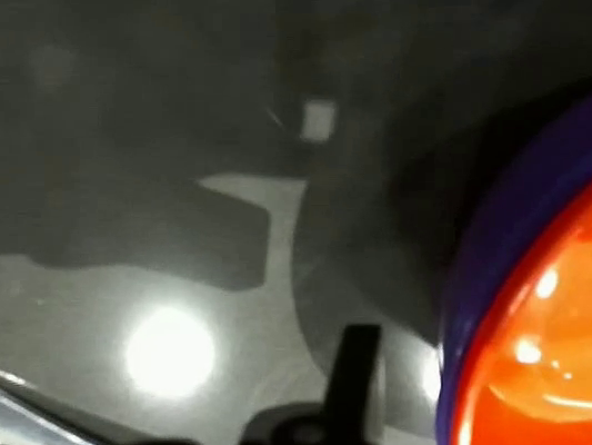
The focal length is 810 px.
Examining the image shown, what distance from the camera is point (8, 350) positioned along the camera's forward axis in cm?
19.0

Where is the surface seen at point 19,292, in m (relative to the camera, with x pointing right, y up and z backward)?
(-0.056, -0.015, -0.183)

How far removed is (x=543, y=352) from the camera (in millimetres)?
208

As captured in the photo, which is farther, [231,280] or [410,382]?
[410,382]

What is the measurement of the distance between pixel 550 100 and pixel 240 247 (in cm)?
7.8

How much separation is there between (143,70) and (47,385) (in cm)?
7.8

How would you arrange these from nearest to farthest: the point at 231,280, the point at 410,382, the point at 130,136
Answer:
the point at 130,136
the point at 231,280
the point at 410,382

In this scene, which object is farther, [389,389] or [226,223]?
[389,389]

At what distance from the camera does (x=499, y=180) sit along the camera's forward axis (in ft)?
0.58

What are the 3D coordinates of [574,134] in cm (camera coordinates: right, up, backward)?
(5.5, 1.8, -15.6)

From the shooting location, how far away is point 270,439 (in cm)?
11.5

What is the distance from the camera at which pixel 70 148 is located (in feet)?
0.55

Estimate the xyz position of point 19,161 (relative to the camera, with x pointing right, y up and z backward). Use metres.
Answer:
(-0.051, 0.011, -0.169)

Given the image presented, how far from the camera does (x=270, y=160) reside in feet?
0.58

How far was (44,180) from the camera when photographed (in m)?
0.17

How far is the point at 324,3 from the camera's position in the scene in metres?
0.16

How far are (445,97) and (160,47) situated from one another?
0.06 metres

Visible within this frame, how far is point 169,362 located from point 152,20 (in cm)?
8.0

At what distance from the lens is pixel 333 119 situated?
175 mm

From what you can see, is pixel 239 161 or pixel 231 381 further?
pixel 231 381

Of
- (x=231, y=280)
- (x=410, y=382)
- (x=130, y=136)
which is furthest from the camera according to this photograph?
(x=410, y=382)

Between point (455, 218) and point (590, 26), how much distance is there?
0.176 feet

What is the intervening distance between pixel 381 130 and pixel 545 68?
40 mm
